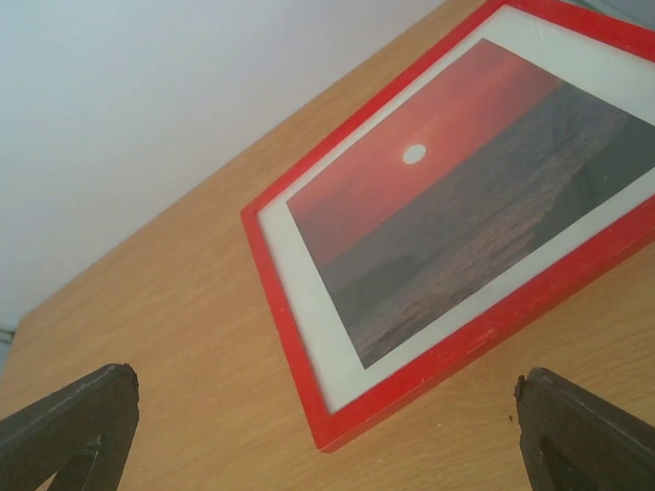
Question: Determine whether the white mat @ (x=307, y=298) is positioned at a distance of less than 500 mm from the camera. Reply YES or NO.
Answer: YES

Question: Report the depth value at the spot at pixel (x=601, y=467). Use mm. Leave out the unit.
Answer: 67

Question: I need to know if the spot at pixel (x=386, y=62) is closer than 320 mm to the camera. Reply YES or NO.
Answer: NO

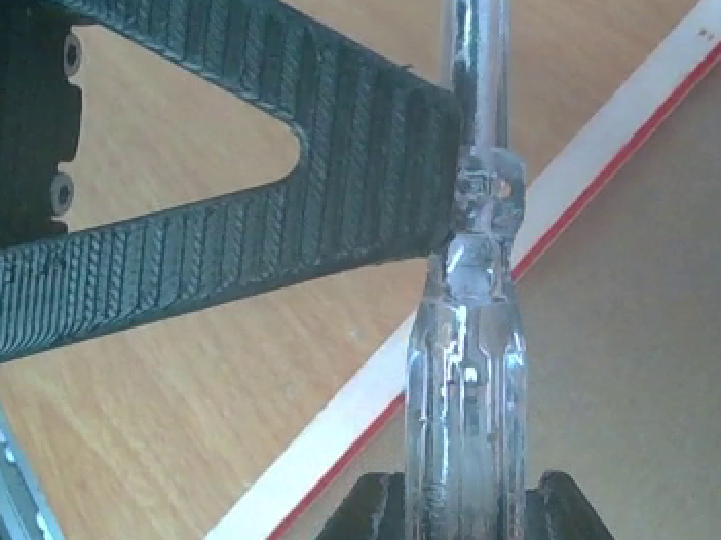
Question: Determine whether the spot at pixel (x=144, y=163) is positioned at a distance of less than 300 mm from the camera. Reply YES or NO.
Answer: NO

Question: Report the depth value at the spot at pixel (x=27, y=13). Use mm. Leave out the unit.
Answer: 112

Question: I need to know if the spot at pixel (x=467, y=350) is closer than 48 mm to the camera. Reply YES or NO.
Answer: NO

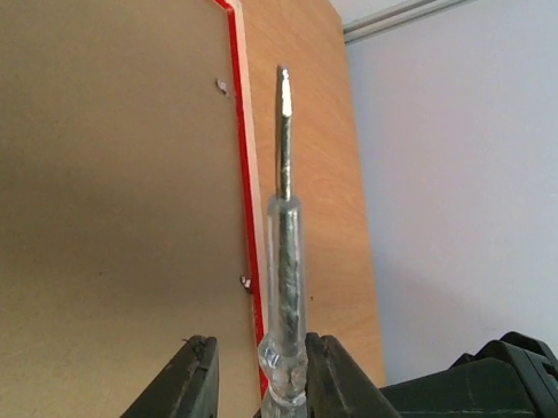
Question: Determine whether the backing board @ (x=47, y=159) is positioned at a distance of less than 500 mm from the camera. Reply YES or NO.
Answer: YES

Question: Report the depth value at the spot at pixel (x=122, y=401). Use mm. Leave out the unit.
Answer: 250

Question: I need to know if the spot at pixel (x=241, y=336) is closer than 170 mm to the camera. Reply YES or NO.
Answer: NO

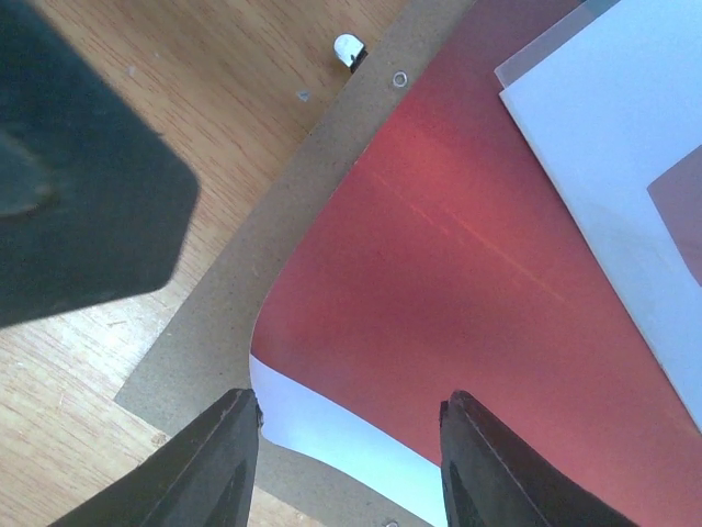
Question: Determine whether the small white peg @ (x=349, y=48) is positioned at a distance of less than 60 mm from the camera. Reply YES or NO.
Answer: NO

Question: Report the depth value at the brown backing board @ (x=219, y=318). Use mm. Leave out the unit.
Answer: 120

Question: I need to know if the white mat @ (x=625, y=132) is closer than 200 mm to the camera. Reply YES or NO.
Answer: YES

